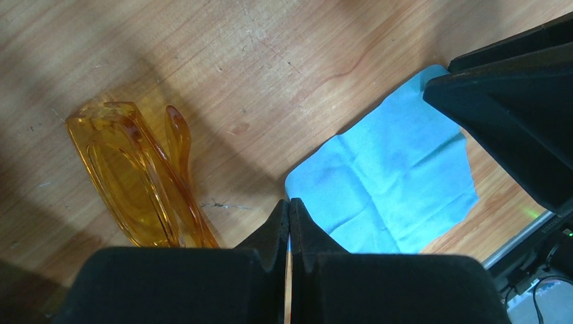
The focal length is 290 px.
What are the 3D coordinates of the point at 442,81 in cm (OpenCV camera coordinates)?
(7.3, -4.0, 14.0)

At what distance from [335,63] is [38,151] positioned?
0.13 meters

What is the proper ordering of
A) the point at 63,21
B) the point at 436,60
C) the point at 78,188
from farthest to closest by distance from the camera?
the point at 436,60
the point at 78,188
the point at 63,21

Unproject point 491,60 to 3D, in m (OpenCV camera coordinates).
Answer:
(0.096, -0.050, 0.138)

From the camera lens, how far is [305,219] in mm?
108

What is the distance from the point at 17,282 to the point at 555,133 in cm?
23.4

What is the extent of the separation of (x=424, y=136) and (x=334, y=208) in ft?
0.23

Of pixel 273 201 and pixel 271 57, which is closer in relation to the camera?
pixel 271 57

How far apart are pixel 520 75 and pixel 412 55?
0.181 ft

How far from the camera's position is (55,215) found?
0.406ft

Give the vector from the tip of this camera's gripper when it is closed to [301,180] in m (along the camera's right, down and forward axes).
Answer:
(0.006, -0.010, 0.010)

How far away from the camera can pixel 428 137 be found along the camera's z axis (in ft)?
0.58

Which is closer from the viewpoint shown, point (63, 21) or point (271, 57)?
point (63, 21)

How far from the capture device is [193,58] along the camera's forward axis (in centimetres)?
11.6

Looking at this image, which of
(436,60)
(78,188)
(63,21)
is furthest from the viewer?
(436,60)

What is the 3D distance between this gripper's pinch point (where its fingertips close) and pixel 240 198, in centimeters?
2.6

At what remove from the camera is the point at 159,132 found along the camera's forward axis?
0.406 ft

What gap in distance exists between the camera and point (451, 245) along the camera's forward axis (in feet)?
0.80

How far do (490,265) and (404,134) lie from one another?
21.3 cm

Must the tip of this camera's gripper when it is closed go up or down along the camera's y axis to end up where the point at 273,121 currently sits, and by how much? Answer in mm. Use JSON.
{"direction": "up", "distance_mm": 39}

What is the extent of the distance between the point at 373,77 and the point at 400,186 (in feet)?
0.25

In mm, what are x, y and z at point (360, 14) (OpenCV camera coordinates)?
(31, -68, 131)

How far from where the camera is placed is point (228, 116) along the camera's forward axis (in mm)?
131

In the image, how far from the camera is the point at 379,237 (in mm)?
198

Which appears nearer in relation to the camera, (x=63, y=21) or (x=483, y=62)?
(x=63, y=21)

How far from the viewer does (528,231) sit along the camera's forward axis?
284 millimetres

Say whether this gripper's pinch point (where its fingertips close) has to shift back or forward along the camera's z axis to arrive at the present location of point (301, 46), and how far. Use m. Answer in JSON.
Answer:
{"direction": "back", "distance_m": 0.021}
